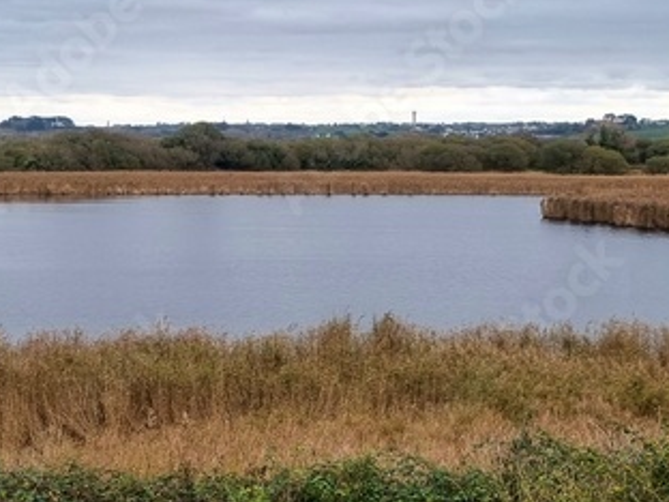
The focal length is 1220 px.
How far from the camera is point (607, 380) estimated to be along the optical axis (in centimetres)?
1295

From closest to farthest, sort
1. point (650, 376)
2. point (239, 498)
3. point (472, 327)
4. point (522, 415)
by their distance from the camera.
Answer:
1. point (239, 498)
2. point (522, 415)
3. point (650, 376)
4. point (472, 327)

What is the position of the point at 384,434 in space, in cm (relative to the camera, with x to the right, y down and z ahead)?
(43, 160, 1077)

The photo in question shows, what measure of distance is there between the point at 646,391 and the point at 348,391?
2959 mm

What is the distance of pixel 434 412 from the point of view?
11681mm

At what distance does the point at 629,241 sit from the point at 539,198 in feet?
73.9

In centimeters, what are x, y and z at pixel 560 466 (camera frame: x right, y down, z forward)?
(135, 130, 753)

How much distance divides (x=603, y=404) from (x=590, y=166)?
66.5 metres

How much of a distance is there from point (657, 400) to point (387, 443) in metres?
3.31

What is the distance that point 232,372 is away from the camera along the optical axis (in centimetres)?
1283

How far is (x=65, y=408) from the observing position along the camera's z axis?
37.7ft

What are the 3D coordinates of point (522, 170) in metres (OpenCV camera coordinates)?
(12.04, -5.24, 79.56)

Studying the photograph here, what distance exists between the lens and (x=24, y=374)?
39.6ft

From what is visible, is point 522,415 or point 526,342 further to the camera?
point 526,342

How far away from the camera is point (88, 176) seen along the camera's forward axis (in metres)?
62.4

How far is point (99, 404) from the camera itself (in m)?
11.7

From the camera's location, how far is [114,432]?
35.4 ft

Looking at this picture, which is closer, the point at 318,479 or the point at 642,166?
the point at 318,479

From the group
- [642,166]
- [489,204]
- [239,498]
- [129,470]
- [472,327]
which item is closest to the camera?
[239,498]

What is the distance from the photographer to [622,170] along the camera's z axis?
75360 mm

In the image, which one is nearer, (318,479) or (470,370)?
(318,479)

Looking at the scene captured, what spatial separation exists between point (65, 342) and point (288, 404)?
12.7ft

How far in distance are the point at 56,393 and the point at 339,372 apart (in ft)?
10.3
